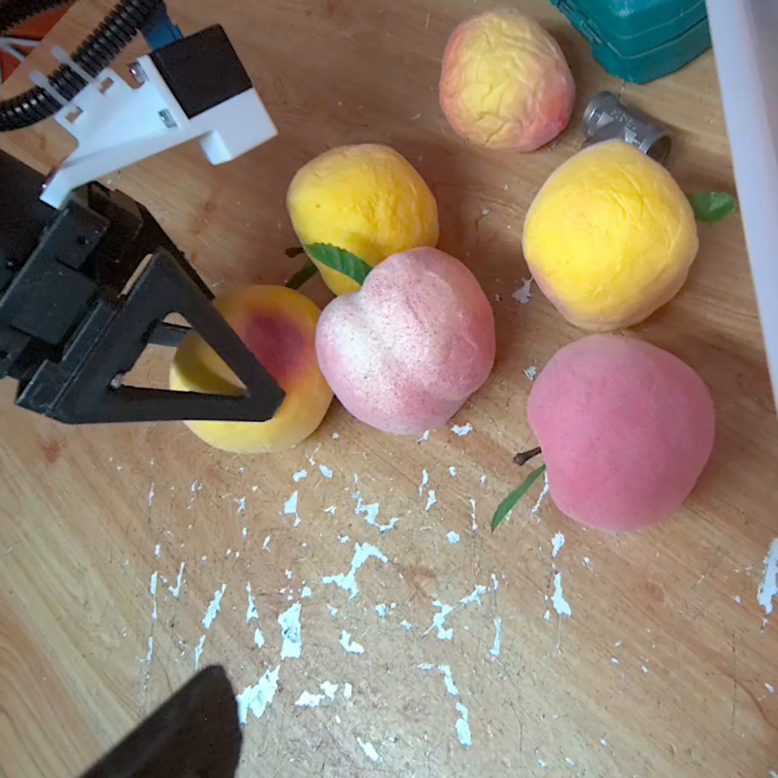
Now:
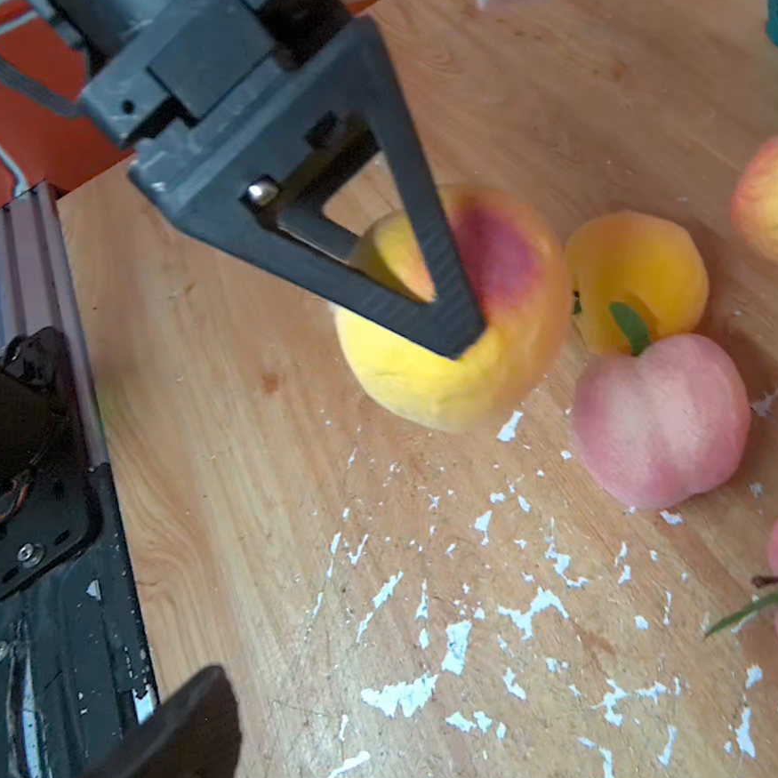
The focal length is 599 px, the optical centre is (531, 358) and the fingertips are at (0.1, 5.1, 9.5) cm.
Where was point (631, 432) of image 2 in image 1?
[365, 365]
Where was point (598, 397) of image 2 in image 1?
[327, 342]
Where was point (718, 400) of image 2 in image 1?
[439, 304]
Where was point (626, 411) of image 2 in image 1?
[354, 347]
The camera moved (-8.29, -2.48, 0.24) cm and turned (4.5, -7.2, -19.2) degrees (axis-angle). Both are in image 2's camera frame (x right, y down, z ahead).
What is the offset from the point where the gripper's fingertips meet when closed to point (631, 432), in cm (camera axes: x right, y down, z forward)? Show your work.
In image 1: (365, 365)
Lens distortion: small
Corrected for the turn = (365, 365) rotated by (-4.5, 7.2, 19.2) degrees = (441, 369)
Disparity in x = 441 − 631 = -190 px
Pixels from centre = 441 − 531 = -90 px
Depth = (focal length × move right − pixels from centre × move ahead) ÷ disparity = (599 × (-8.29) − (-90) × 0.24) ÷ (-190) = (-4965.71 − (-21.6)) ÷ (-190) = -4944.11 ÷ (-190) = 26.0 cm
Right of the camera ≈ 4.4 cm
Down from the camera ≈ 3.0 cm
Offset = (right, down, depth) − fingertips = (4.4, 3.0, 26.0) − (0.1, 5.1, 9.5) = (4.3, -2.1, 16.5) cm
If I closed now, would that point be between the fingertips? no
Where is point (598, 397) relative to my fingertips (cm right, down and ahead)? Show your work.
In image 1: (327, 342)
Lens distortion: small
Corrected for the turn = (327, 342) rotated by (-4.5, 7.2, 19.2) degrees = (415, 336)
Disparity in x = 415 − 598 = -183 px
Pixels from centre = 415 − 531 = -116 px
Depth = (focal length × move right − pixels from centre × move ahead) ÷ disparity = (599 × (-8.29) − (-116) × 0.24) ÷ (-183) = (-4965.71 − (-27.84)) ÷ (-183) = -4937.87 ÷ (-183) = 27.0 cm
Right of the camera ≈ 3.0 cm
Down from the camera ≈ 1.6 cm
Offset = (right, down, depth) − fingertips = (3.0, 1.6, 27.0) − (0.1, 5.1, 9.5) = (2.9, -3.5, 17.5) cm
If I closed now, would that point be between the fingertips? no
